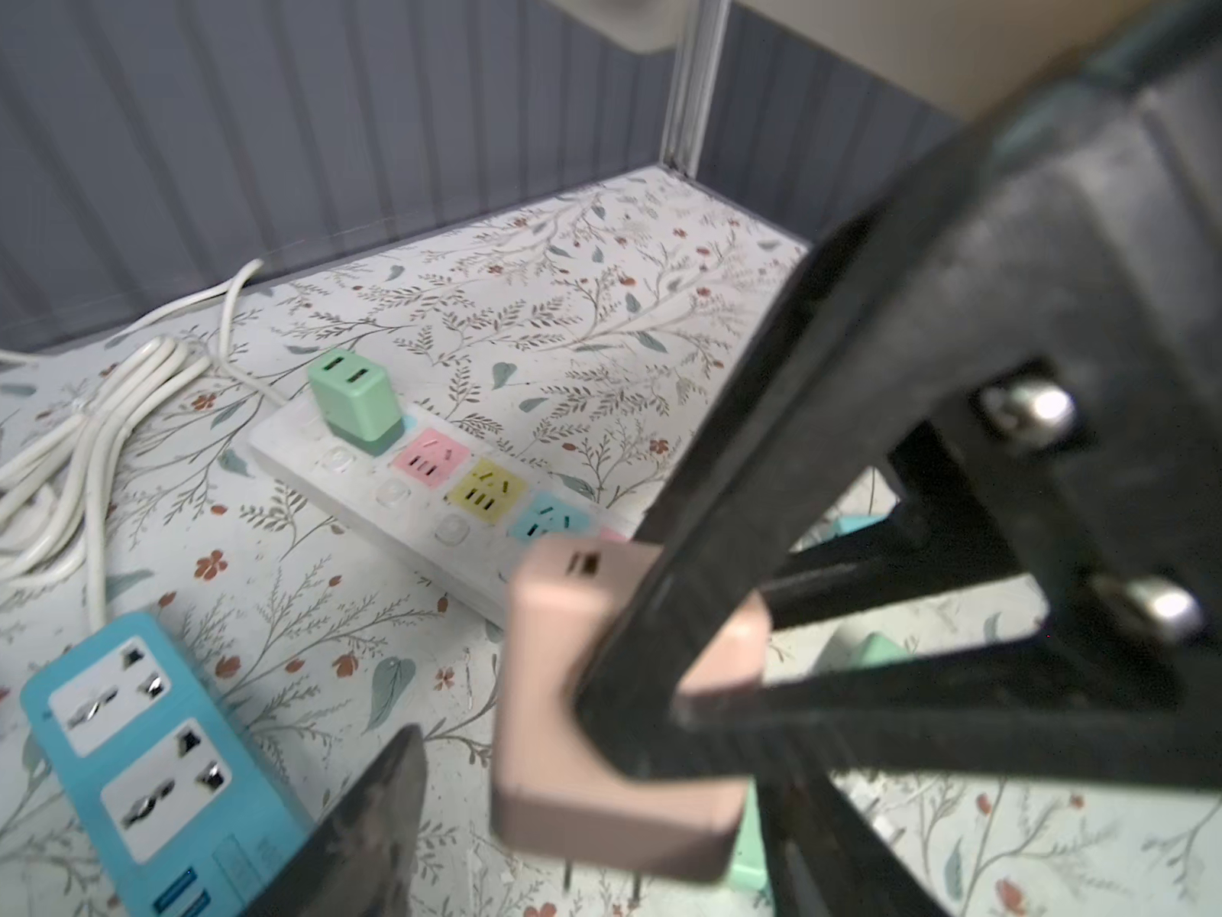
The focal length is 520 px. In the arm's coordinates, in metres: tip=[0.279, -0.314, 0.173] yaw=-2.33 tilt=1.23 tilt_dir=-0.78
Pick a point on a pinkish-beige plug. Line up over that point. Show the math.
Pinkish-beige plug: pixel (570, 810)
Where the gripper would land: (585, 756)
Error right in the image ≈ -0.003 m
Error up in the image ≈ -0.010 m
Image right, in the arm's axes = (cos(yaw), sin(yaw)) = (cos(-2.33), sin(-2.33)) = (-0.688, -0.725)
Image up, in the arm's axes = (-sin(yaw), cos(yaw)) = (0.725, -0.688)
Move = error right × image right + error up × image up = -0.003 × (-0.688, -0.725) + (-0.010) × (0.725, -0.688) = (-0.005, 0.009) m
Target = tip + move = (0.279, -0.314) + (-0.005, 0.009) = (0.274, -0.305) m
Length of the move = √((-0.005)² + 0.009²) = 0.010 m
Lined up before the move (within 0.02 m)? 0.010 < 0.02, so yes
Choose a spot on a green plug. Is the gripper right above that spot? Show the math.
Green plug: pixel (352, 393)
Where the gripper would land: (585, 756)
Error right in the image ≈ -0.116 m
Error up in the image ≈ 0.181 m
Image right, in the arm's axes = (cos(yaw), sin(yaw)) = (cos(-2.33), sin(-2.33)) = (-0.688, -0.725)
Image up, in the arm's axes = (-sin(yaw), cos(yaw)) = (0.725, -0.688)
Move = error right × image right + error up × image up = -0.116 × (-0.688, -0.725) + 0.181 × (0.725, -0.688) = (0.211, -0.040) m
Target = tip + move = (0.279, -0.314) + (0.211, -0.040) = (0.490, -0.354) m
Length of the move = √(0.211² + (-0.040)²) = 0.215 m
Lined up (within 0.02 m)? 0.215 ≥ 0.02, so no
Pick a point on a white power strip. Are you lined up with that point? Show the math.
White power strip: pixel (448, 501)
Where the gripper would land: (585, 756)
Error right in the image ≈ -0.069 m
Error up in the image ≈ 0.154 m
Image right, in the arm's axes = (cos(yaw), sin(yaw)) = (cos(-2.33), sin(-2.33)) = (-0.688, -0.725)
Image up, in the arm's axes = (-sin(yaw), cos(yaw)) = (0.725, -0.688)
Move = error right × image right + error up × image up = -0.069 × (-0.688, -0.725) + 0.154 × (0.725, -0.688) = (0.159, -0.056) m
Target = tip + move = (0.279, -0.314) + (0.159, -0.056) = (0.438, -0.370) m
Length of the move = √(0.159² + (-0.056)²) = 0.169 m
Lined up (within 0.02 m)? 0.169 ≥ 0.02, so no
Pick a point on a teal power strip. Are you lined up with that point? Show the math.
Teal power strip: pixel (194, 819)
Where the gripper would land: (585, 756)
Error right in the image ≈ -0.138 m
Error up in the image ≈ 0.014 m, after correcting for the viewing angle (in raw pixels, the point is below the landing spot)
Image right, in the arm's axes = (cos(yaw), sin(yaw)) = (cos(-2.33), sin(-2.33)) = (-0.688, -0.725)
Image up, in the arm's axes = (-sin(yaw), cos(yaw)) = (0.725, -0.688)
Move = error right × image right + error up × image up = -0.138 × (-0.688, -0.725) + 0.014 × (0.725, -0.688) = (0.105, 0.090) m
Target = tip + move = (0.279, -0.314) + (0.105, 0.090) = (0.384, -0.224) m
Length of the move = √(0.105² + 0.090²) = 0.138 m
Lined up (within 0.02 m)? 0.138 ≥ 0.02, so no
